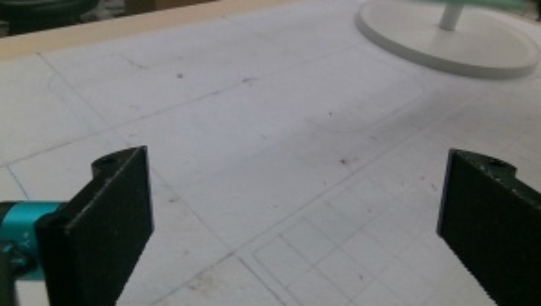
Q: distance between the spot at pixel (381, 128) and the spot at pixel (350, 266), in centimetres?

Estimated: 14.0 cm.

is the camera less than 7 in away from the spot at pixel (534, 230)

Yes

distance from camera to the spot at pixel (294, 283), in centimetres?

19.1 cm or so.

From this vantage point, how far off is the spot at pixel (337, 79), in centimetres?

The spot at pixel (337, 79) sits about 37.0 cm away.

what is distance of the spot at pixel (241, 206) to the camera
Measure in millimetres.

It's 226 mm away.

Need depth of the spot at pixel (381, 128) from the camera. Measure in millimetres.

Roughly 311 mm from the viewpoint.

